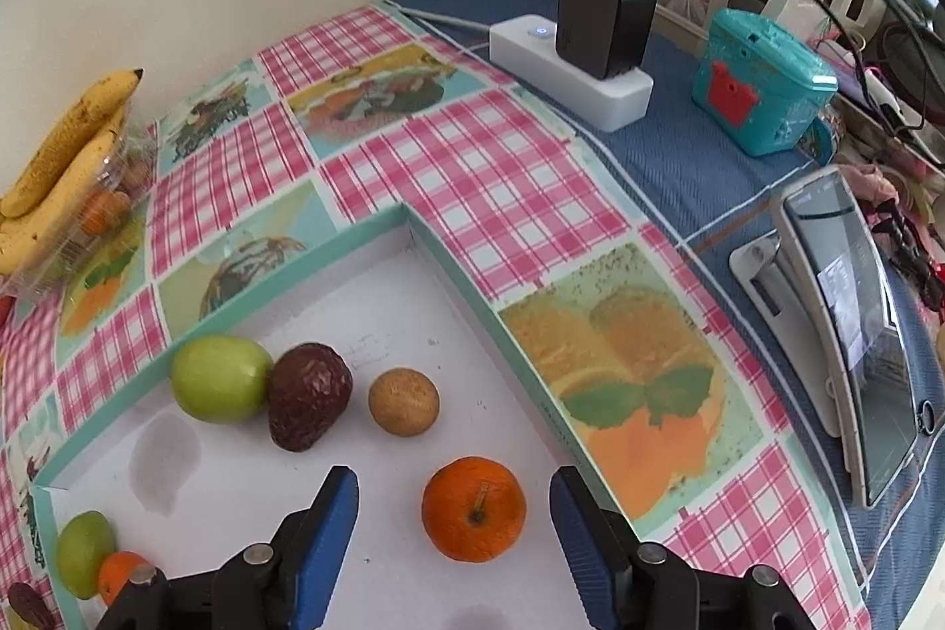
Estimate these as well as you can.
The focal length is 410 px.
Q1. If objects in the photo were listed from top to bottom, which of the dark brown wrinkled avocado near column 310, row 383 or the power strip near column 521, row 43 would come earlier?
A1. the power strip

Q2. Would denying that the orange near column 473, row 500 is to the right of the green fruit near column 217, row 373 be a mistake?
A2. yes

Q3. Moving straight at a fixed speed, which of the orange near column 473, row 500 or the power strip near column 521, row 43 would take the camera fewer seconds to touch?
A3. the orange

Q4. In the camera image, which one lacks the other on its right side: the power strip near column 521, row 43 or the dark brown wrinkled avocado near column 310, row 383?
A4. the power strip

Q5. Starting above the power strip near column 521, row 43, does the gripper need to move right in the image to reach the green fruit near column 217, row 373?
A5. no

